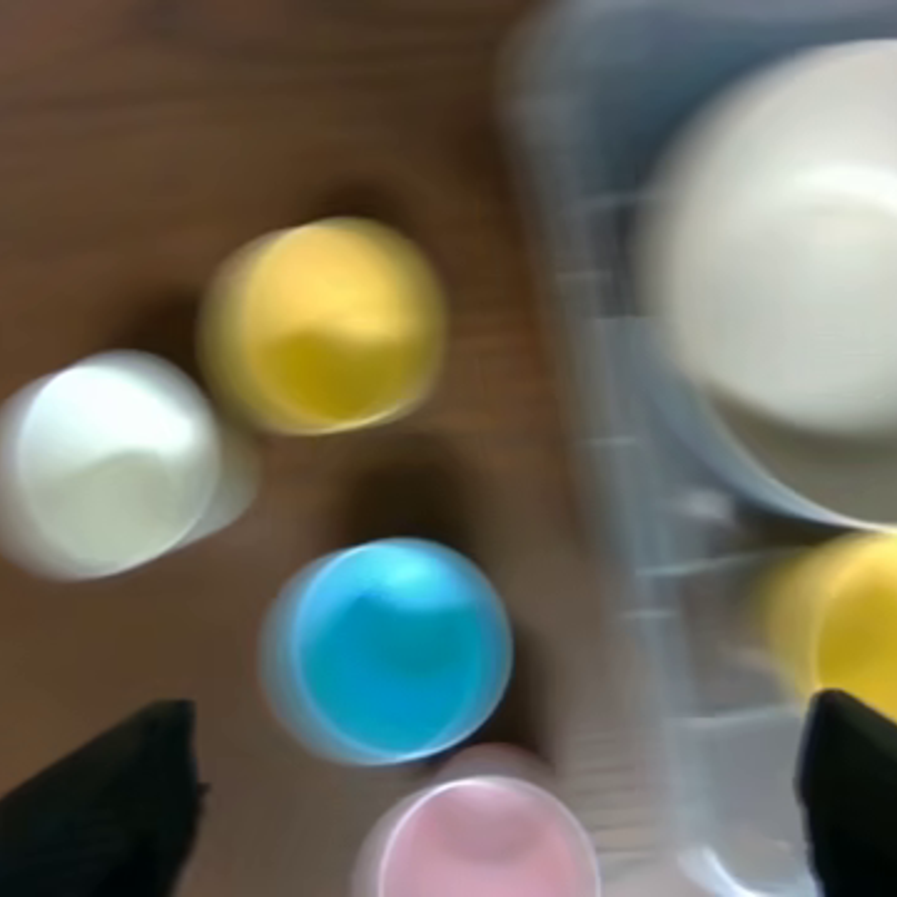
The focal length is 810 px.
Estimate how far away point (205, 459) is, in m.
0.299
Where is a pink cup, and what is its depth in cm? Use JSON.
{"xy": [479, 838], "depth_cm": 29.8}
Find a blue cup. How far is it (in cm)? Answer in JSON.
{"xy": [384, 644], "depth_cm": 34.6}
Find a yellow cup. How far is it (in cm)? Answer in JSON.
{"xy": [322, 302], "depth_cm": 33.6}
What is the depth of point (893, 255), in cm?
33.3
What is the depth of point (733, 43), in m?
0.275
